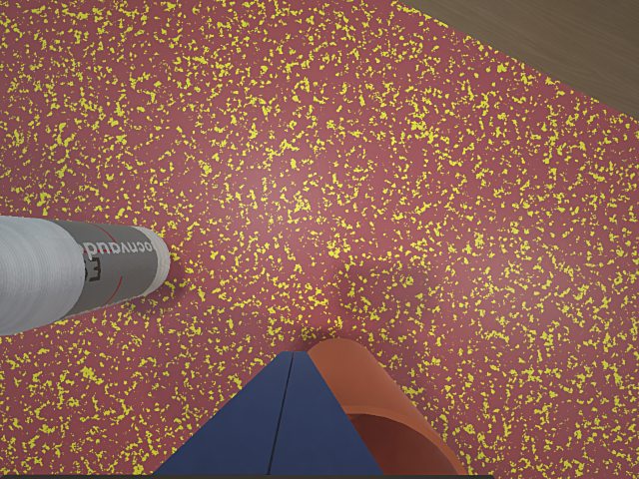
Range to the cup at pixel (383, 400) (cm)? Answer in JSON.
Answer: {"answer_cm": 10.1}
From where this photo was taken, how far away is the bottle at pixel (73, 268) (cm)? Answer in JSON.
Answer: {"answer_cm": 12.2}
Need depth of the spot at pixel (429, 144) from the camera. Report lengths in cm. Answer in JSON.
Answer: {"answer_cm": 19.8}
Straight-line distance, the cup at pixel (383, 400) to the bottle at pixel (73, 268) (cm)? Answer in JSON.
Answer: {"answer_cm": 15.1}
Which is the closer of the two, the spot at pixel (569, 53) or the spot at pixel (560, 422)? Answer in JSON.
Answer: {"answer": "spot at pixel (560, 422)"}
